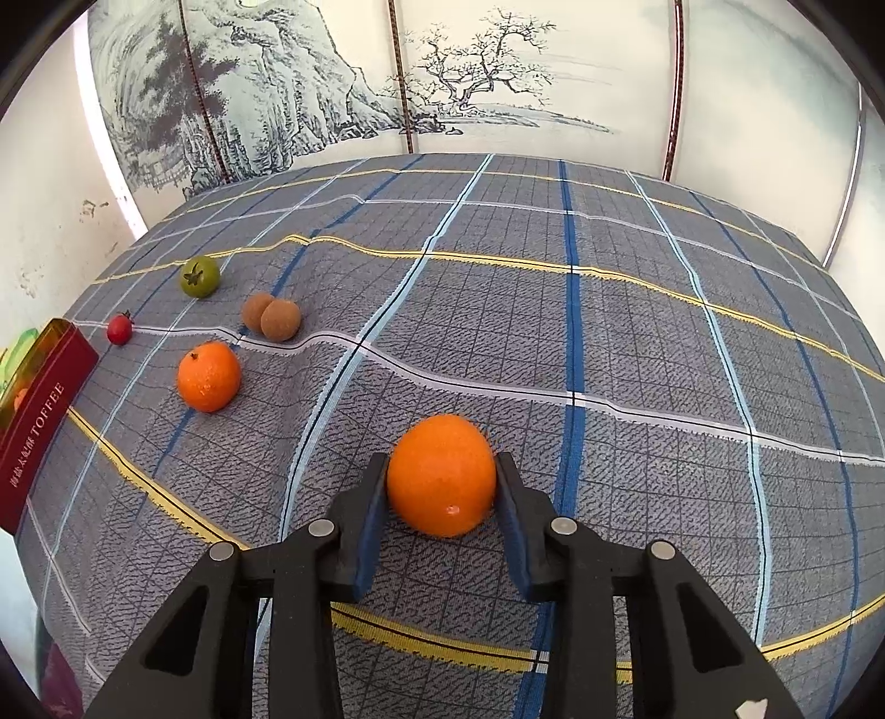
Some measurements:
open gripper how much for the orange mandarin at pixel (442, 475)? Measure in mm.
35mm

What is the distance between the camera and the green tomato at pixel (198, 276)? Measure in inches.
8.7in

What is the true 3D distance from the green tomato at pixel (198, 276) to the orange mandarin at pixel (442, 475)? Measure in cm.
26.1cm

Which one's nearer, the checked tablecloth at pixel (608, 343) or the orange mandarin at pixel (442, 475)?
The orange mandarin

